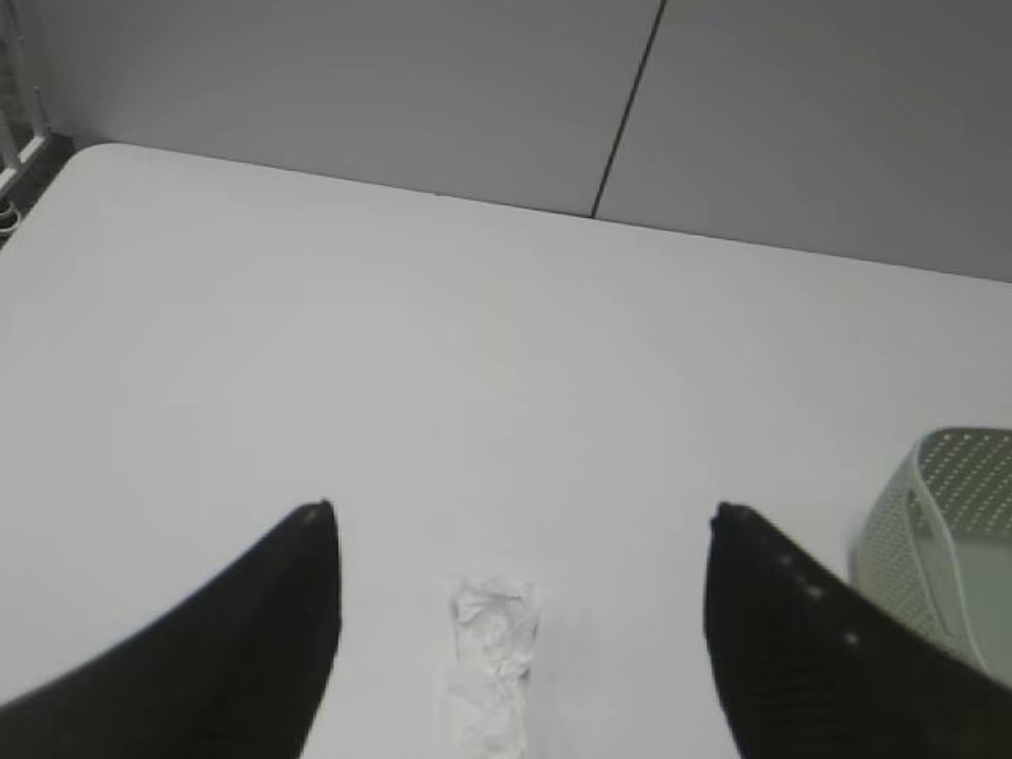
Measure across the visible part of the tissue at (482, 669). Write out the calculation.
True span ≈ 3.7 cm
Edges: (450, 668), (530, 671)
Span in pixels = √((530 − 450)² + (671 − 668)²) = 80 px
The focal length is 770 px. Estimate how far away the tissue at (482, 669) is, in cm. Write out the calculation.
Depth = focal length × true span / span in pixels = 770 × 3.7 / 80 = 35.6 cm
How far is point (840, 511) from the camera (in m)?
0.47
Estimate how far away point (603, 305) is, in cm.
55.0
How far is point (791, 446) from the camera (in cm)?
49.5
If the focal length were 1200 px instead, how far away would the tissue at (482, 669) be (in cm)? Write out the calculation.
Depth = focal length × true span / span in pixels = 1200 × 3.7 / 80 = 55.5 cm
